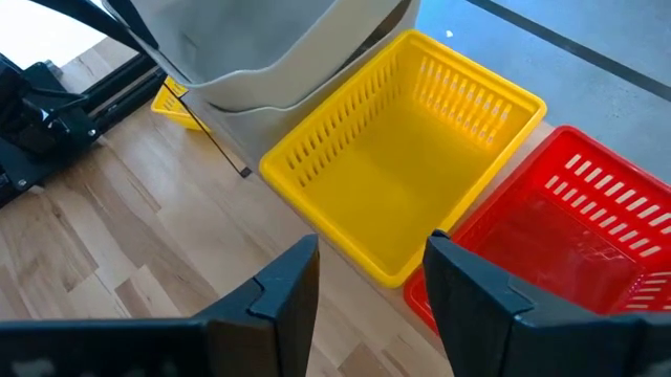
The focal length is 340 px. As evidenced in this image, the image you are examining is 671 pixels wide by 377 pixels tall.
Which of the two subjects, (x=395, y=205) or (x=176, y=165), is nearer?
(x=395, y=205)

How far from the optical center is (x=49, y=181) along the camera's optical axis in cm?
48.7

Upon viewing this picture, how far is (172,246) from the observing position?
42.9cm

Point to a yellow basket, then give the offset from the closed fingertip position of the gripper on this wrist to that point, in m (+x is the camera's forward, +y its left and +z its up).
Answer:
(404, 157), offset (0.173, -0.041, 0.045)

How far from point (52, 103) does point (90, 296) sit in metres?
0.276

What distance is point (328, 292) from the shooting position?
1.275 feet

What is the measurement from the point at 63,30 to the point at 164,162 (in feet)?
1.312

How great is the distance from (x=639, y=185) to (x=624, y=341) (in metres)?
0.223

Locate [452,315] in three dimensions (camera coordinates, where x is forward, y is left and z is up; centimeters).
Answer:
(8.5, -2.8, -3.2)

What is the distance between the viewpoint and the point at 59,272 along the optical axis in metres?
0.426

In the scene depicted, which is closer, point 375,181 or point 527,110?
point 527,110

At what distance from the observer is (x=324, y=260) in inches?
15.97

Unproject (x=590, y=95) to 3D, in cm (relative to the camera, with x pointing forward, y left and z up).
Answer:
(139.7, -103.4, 39.0)

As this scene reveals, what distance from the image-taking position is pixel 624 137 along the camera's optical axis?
1.293 m

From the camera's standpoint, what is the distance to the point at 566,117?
1359 millimetres

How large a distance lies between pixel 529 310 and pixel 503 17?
1957 mm

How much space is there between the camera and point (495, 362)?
6.6 centimetres

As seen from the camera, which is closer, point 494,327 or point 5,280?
point 494,327
